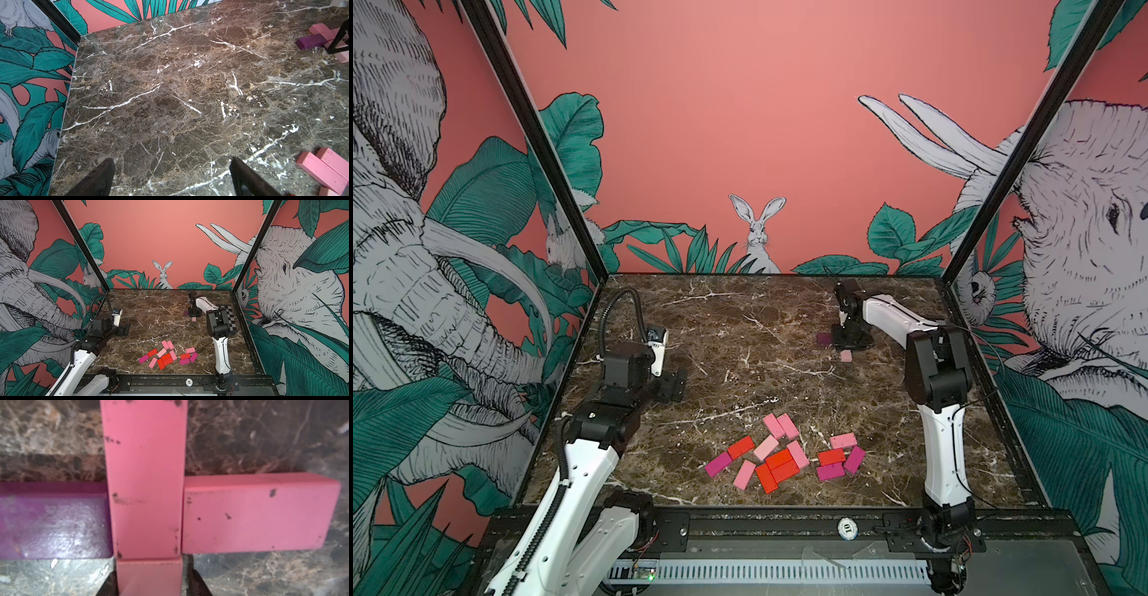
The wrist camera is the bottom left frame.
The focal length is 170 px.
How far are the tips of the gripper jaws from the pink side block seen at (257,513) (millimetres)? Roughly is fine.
The gap is 62 mm.

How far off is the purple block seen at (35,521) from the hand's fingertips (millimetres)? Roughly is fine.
Something like 64 mm.

